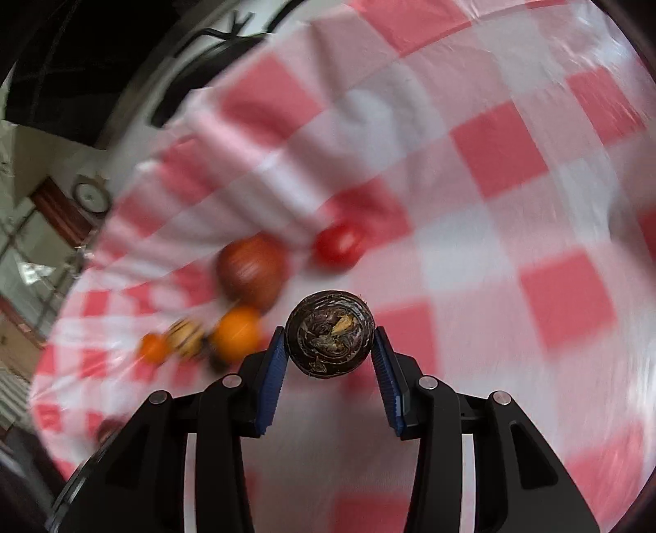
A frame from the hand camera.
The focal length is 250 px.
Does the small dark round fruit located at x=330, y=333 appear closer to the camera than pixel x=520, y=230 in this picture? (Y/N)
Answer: Y
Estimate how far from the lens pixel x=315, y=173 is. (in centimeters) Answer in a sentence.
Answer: It's 16.6 centimeters away.
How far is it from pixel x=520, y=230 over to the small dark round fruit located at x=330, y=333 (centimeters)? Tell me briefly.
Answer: Around 13.6 centimeters.
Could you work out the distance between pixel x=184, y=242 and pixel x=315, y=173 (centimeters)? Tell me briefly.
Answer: About 16.5 centimeters.
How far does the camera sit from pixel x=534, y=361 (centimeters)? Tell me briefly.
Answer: Looks like 8.7 centimeters.
